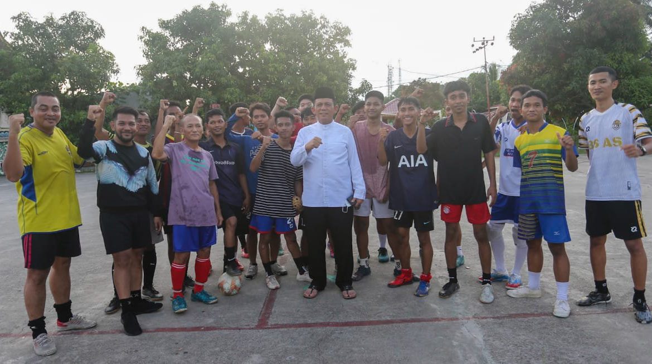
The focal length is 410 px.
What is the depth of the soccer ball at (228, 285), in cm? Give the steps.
Opposite edges: (217, 284), (241, 284)
Real span ≈ 23.7 cm
Apparent span = 241 - 217 = 24 px
Distance = focal length * real span / apparent span = 410 * 23.7 / 24 = 404.9 cm
